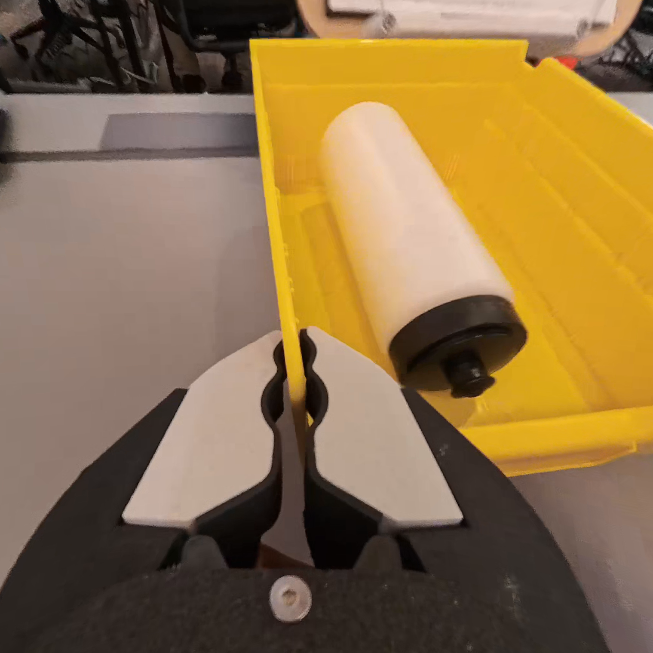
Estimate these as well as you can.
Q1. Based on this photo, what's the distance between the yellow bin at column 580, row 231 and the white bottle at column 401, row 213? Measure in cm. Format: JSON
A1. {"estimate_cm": 12.8}

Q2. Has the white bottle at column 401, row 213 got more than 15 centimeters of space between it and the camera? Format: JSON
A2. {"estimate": true}

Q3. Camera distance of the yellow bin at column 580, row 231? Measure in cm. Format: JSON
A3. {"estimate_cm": 24.5}

